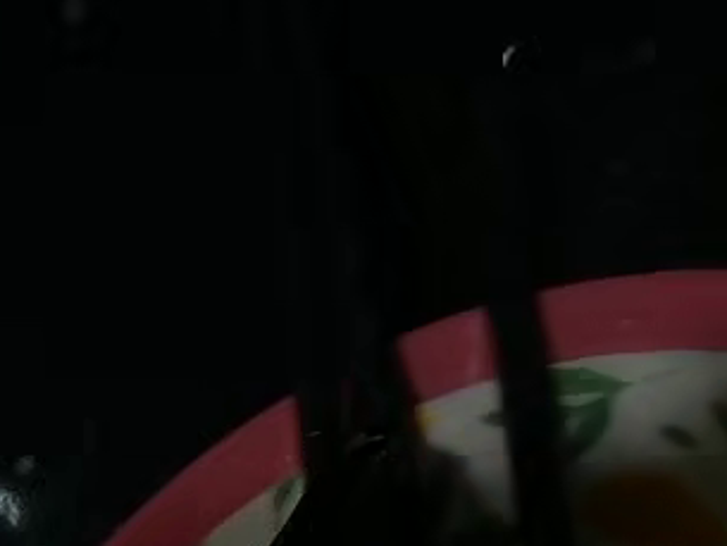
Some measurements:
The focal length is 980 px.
The estimated distance from the surface at (623, 65) to the surface at (506, 387) is 3 inches.
The surface at (506, 387) is at a depth of 5 inches.
The surface at (642, 442) lies at roughly 5 inches from the camera.
The depth of the surface at (623, 65) is 7 inches.
